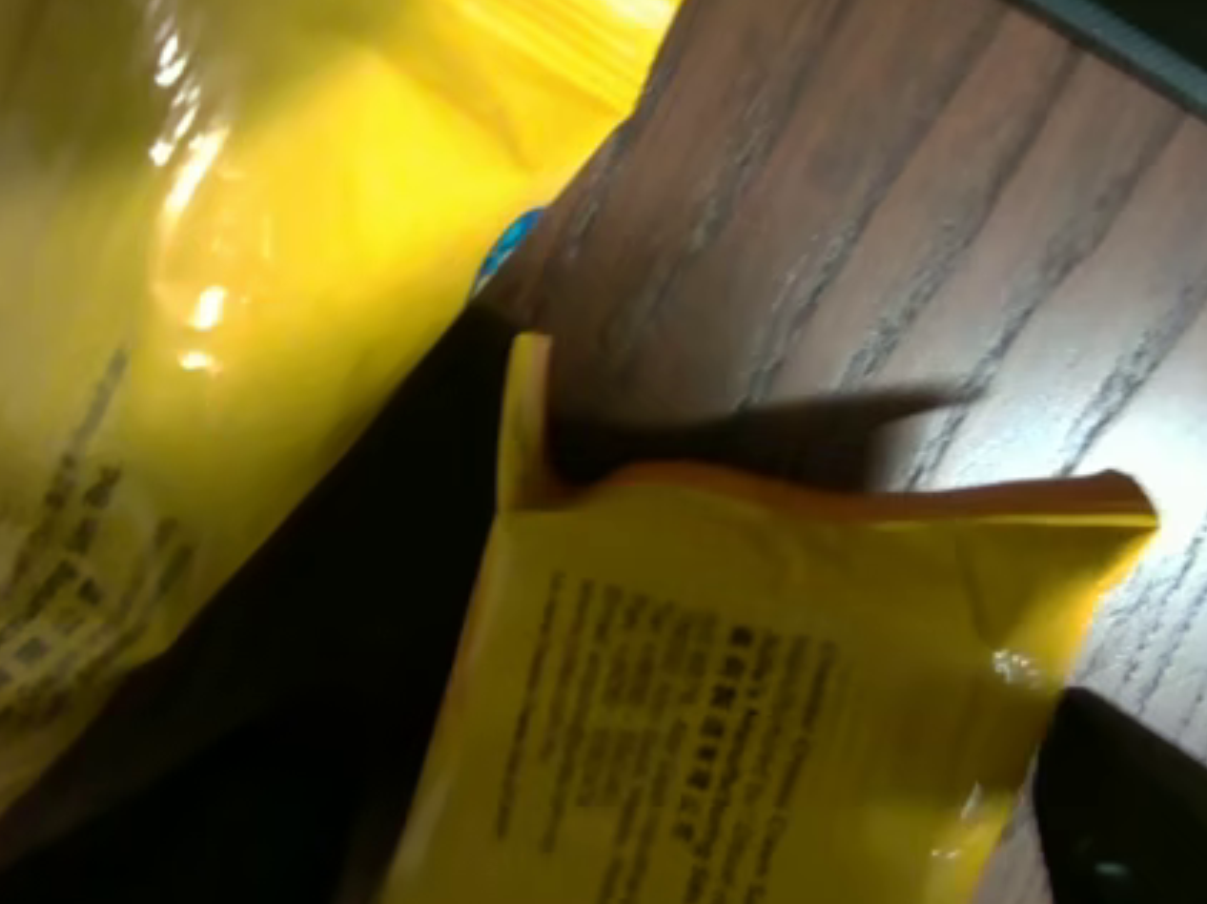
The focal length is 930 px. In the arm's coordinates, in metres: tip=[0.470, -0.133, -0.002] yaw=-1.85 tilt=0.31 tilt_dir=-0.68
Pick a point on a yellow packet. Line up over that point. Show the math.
Yellow packet: pixel (759, 673)
Going straight down, the gripper lands at: (677, 736)
Error right in the image: about 0.004 m
Error up in the image: about 0.017 m
Image right, in the arm's axes = (cos(yaw), sin(yaw)) = (cos(-1.85), sin(-1.85)) = (-0.276, -0.961)
Image up, in the arm's axes = (-sin(yaw), cos(yaw)) = (0.961, -0.276)
Move = error right * image right + error up * image up = 0.004 * (-0.276, -0.961) + 0.017 * (0.961, -0.276) = (0.015, -0.009) m
Target = tip + move = (0.470, -0.133) + (0.015, -0.009) = (0.485, -0.142) m
Length of the move = sqrt(0.015^2 + (-0.009)^2) = 0.017 m
Lined up before moving (within 0.02 m)? 0.017 < 0.02, so yes
